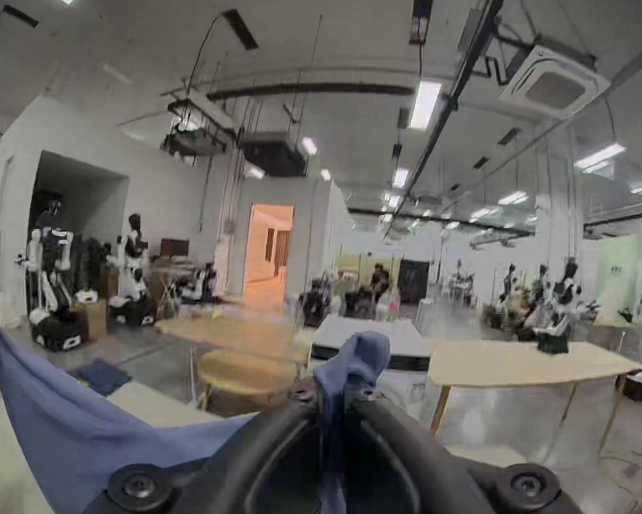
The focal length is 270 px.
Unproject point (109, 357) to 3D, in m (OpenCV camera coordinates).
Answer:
(-2.250, 1.038, 2.100)

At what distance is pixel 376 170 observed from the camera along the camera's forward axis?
8.25 meters

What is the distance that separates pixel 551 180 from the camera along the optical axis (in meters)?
4.50

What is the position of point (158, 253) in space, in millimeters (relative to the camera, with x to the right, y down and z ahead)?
(-3396, -85, 4892)

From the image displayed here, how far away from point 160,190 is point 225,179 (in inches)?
62.43

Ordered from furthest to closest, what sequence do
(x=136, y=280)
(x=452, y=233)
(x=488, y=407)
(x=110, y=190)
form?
(x=452, y=233), (x=110, y=190), (x=136, y=280), (x=488, y=407)

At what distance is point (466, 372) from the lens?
1144mm

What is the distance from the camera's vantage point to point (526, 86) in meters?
1.87

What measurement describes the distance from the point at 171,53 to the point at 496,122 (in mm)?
7495

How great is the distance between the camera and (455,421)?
1852mm

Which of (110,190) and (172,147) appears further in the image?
(172,147)

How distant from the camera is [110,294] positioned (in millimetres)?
3775

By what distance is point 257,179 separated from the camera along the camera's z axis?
21.465 ft

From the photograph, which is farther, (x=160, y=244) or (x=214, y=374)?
(x=160, y=244)

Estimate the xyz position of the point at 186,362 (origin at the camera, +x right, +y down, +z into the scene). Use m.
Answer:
(-1.472, 1.127, 2.506)

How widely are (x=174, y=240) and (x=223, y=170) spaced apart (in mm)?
2077

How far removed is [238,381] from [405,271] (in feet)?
21.31

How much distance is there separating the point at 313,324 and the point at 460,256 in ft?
20.55

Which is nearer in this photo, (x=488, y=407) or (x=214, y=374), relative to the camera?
(x=214, y=374)

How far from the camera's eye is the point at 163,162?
15.779ft

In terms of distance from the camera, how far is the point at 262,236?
274.44 inches

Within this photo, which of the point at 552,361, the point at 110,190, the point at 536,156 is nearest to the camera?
the point at 552,361

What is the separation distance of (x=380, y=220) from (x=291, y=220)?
3071 mm
